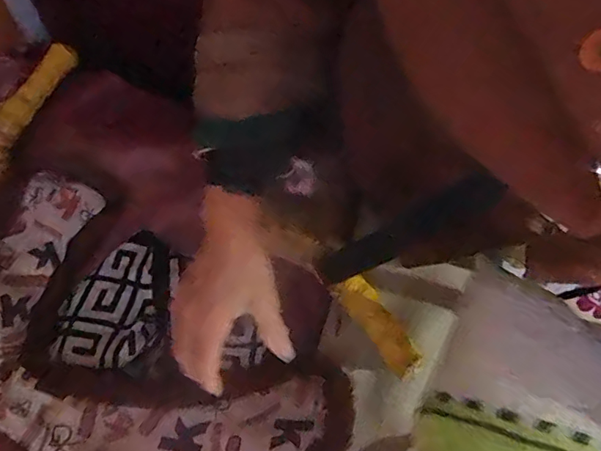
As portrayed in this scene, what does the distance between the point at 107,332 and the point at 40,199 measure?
6.85 inches

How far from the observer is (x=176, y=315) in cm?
38.6

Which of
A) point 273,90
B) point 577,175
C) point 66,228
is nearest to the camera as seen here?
point 577,175

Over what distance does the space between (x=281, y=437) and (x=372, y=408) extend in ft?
0.34

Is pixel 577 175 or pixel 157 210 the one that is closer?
pixel 577 175

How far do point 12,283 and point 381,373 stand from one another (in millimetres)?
406

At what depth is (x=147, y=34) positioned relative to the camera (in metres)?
0.84

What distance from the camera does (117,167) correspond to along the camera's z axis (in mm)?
578

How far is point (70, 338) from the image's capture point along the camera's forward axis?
1.635 feet

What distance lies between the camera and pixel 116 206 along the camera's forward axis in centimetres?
56.4

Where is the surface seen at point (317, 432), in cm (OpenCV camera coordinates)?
(1.4, 19.2, 45.6)

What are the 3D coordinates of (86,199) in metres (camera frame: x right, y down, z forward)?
(-0.250, -0.029, 0.553)

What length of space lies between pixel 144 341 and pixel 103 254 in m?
0.12

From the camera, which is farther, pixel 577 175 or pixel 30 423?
pixel 30 423

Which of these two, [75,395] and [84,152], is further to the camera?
[84,152]

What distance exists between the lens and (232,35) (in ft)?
1.10

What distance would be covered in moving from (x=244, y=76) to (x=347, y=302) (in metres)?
0.27

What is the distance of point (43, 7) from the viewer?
27.04 inches

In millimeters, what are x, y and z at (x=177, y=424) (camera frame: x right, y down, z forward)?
(-119, 190, 456)

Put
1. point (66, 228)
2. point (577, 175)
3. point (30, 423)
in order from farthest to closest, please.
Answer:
1. point (66, 228)
2. point (30, 423)
3. point (577, 175)

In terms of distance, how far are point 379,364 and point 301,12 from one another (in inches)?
13.72

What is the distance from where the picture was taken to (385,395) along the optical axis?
0.50 metres

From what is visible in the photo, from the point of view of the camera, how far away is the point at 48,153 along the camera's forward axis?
57.9 centimetres
